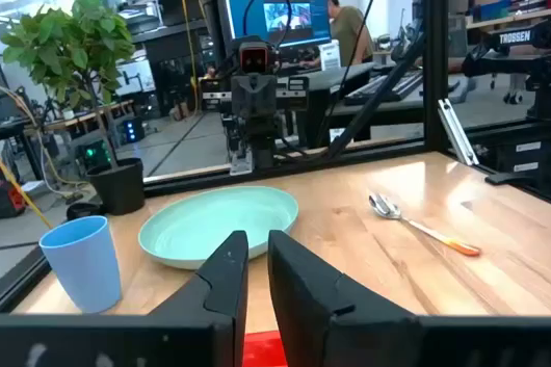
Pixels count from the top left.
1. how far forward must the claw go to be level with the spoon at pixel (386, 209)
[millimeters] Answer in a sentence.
Along where the gripper points, the separation between its tips and the spoon at pixel (386, 209) is 353 millimeters.
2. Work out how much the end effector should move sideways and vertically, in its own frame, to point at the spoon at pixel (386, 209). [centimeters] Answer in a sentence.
It's 22.1 centimeters right and 13.7 centimeters down in the gripper's frame.
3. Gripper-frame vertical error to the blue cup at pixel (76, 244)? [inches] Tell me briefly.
The gripper should go 4.9 inches down.
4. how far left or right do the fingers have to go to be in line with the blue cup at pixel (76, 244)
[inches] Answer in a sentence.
The off-center distance of the blue cup at pixel (76, 244) from the gripper centerline is 6.8 inches left.
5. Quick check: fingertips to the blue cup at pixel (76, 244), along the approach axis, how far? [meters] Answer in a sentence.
In the pointing direction, the distance still to close between the jaws and the blue cup at pixel (76, 244) is 0.225 meters.
